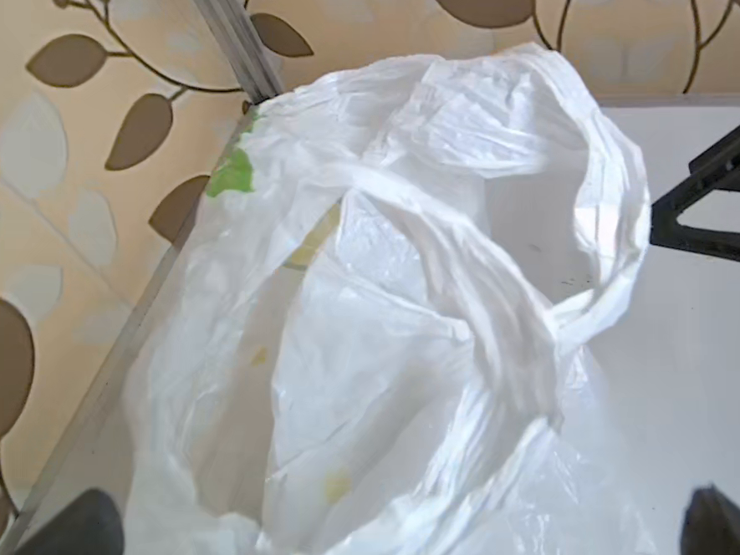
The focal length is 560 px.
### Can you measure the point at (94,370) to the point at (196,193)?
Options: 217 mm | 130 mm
217 mm

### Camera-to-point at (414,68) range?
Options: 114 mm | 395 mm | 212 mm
212 mm

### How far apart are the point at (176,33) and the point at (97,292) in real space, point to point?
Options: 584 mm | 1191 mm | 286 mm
286 mm

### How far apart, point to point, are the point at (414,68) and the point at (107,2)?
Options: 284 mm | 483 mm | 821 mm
483 mm

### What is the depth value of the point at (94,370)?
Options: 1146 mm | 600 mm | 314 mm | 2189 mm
600 mm

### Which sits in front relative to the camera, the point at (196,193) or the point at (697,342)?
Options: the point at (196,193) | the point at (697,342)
the point at (697,342)

